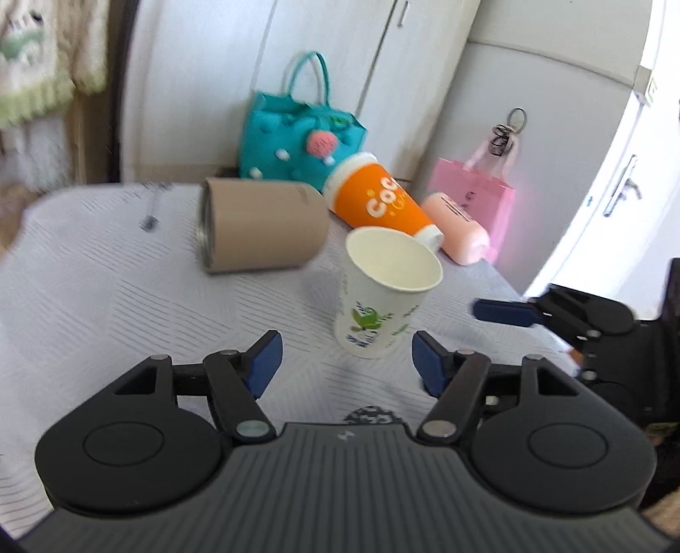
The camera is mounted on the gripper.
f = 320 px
For this photo, is the pink bag @ x=472, y=192 or the teal bag @ x=298, y=141 closer to the camera? -> The teal bag.
Okay, the pink bottle @ x=459, y=234 versus the tan cup @ x=259, y=230: which one's closer to the camera? -> The tan cup.
Pick the farther one: the table @ x=106, y=298 or the spot at x=143, y=238. -> The spot at x=143, y=238.
How far from the camera would you say the spot at x=502, y=306 is? -> Approx. 21.2 centimetres.
Work out which of the spot at x=364, y=320 and the spot at x=114, y=76 is closer to the camera. -> The spot at x=364, y=320.
